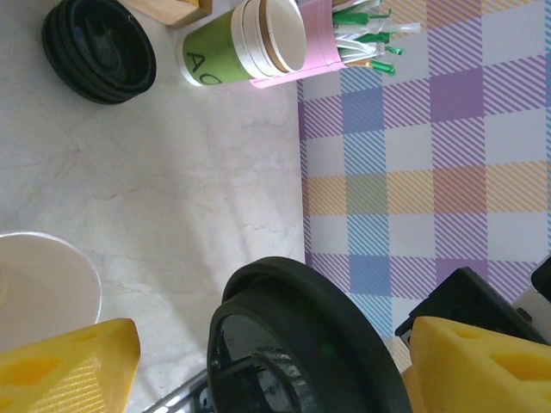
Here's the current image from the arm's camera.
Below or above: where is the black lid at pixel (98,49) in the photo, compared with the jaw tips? Above
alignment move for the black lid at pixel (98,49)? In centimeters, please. 15.3 left / 6.8 up
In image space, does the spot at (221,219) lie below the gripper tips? No
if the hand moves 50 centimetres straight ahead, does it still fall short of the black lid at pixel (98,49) No
